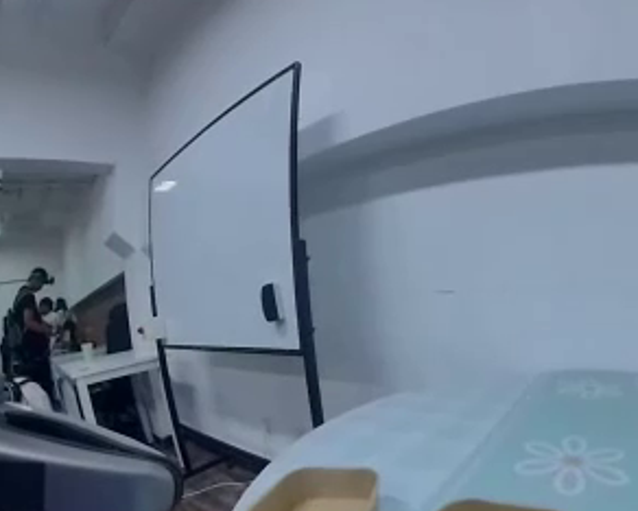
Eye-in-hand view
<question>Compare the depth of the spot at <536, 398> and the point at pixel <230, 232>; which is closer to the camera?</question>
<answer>The spot at <536, 398></answer>
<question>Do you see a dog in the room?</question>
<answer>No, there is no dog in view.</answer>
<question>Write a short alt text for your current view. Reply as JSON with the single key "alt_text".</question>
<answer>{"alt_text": "A tilted view of a room with a black-framed whiteboard against a pale wall, a light-coloured table with a floral pattern in front, and people in the background."}</answer>
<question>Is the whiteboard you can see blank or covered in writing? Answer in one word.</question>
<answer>Blank</answer>
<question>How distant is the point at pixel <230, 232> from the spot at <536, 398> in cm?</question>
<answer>113.9 cm</answer>
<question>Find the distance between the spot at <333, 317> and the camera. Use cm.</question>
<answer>136.0 cm</answer>
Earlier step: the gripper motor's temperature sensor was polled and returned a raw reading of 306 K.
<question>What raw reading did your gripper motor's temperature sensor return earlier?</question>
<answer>The sensor returned a raw reading of 306 K.</answer>
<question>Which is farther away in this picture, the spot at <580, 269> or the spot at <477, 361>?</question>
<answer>The spot at <477, 361></answer>
